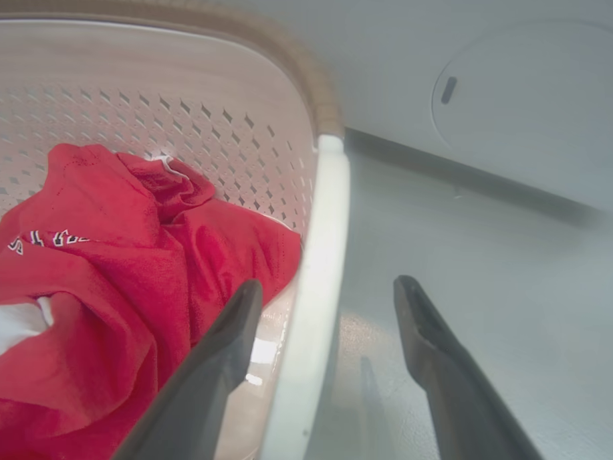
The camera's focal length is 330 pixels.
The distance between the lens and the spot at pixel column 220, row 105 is 16.6 cm.
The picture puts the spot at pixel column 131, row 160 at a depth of 20.1 cm.
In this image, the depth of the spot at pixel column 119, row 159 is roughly 19.8 cm.
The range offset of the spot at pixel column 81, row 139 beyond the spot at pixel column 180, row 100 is 3.5 cm.
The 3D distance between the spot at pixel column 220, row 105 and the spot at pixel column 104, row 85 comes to 6.0 cm.
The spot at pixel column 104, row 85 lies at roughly 17.2 cm from the camera.
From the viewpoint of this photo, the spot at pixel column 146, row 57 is 15.2 cm away.
